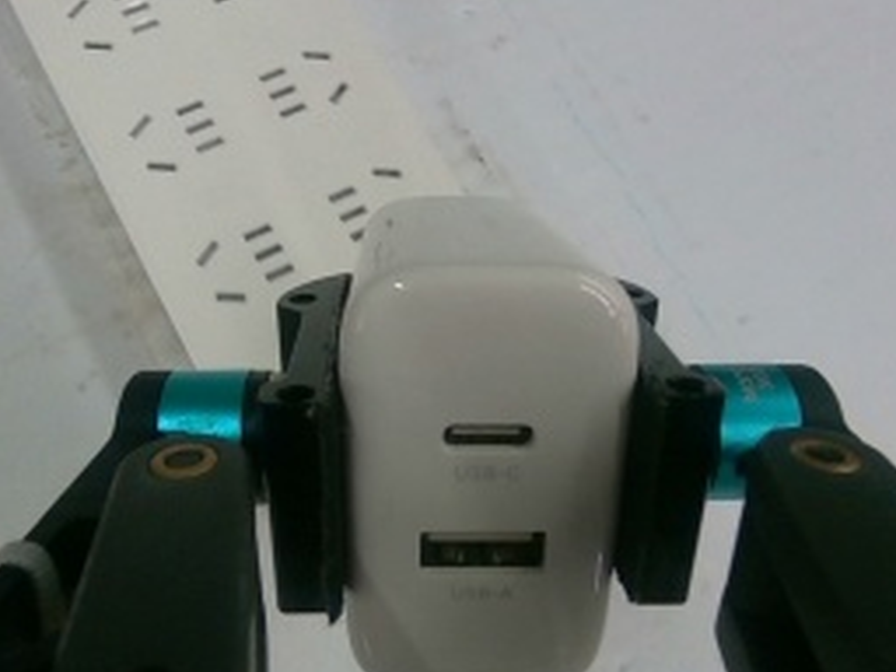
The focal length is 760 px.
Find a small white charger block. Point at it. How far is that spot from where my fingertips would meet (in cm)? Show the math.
Where the fingertips would meet: at (458, 425), depth ~ 11.2 cm
Small white charger block: at (488, 327), depth ~ 8.3 cm
Ahead = object depth - fingertip depth = 8.3 - 11.2 = -2.9 cm
Right of the fingertips ~ 0.1 cm
Down from the fingertips ~ -1.2 cm
Straight-line distance = sqrt(ahead**2 + right**2 + down**2) = sqrt((-2.9)**2 + 0.1**2 + (-1.2)**2) = 3.1 cm
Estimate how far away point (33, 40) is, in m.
0.21
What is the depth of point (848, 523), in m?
0.07
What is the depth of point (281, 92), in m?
0.21
